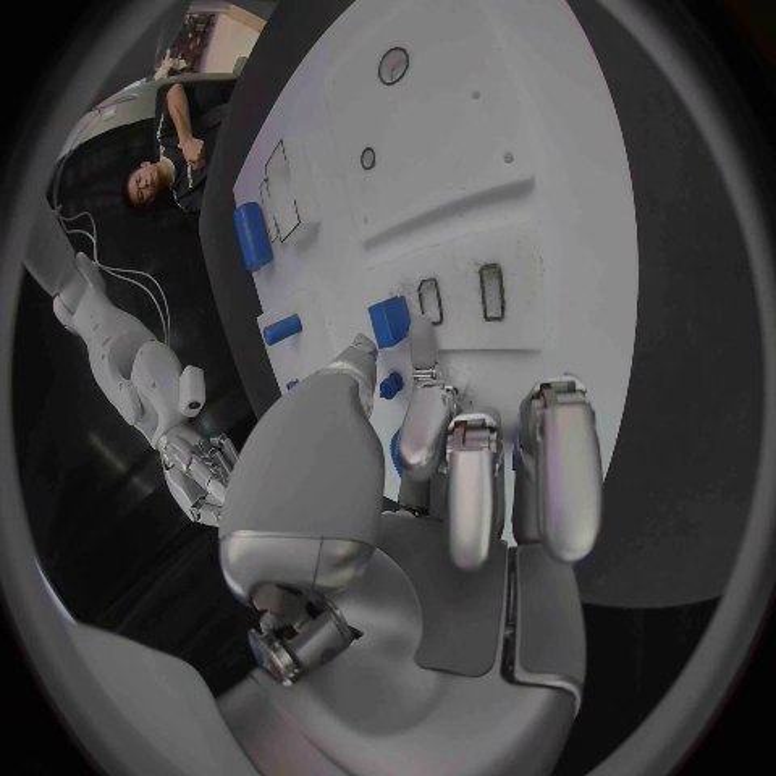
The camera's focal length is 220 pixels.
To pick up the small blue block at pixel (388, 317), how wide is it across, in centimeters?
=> 2.4 centimeters
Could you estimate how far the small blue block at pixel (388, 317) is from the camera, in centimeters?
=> 11.9 centimeters
